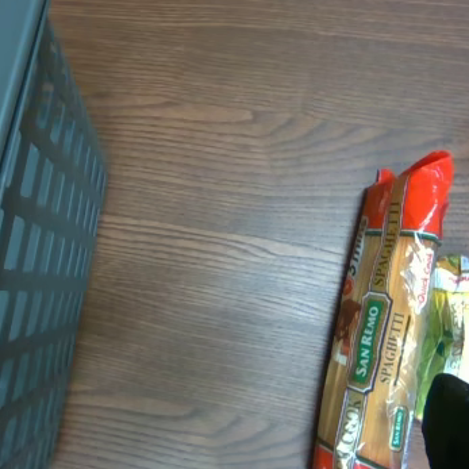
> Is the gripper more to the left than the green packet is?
yes
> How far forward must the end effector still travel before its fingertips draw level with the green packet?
225 millimetres
